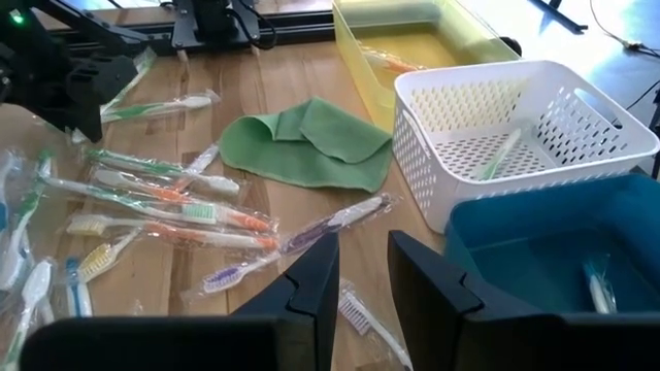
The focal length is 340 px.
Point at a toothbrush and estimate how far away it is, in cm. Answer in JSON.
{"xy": [88, 225], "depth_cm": 29.0}
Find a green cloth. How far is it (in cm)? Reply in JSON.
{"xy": [307, 145], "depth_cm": 37.1}
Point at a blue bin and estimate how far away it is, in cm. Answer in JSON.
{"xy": [526, 236], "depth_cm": 30.3}
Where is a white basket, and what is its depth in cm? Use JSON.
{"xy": [464, 104], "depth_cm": 36.8}
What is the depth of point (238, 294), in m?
0.264
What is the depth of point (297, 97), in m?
0.436
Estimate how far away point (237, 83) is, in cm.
45.2
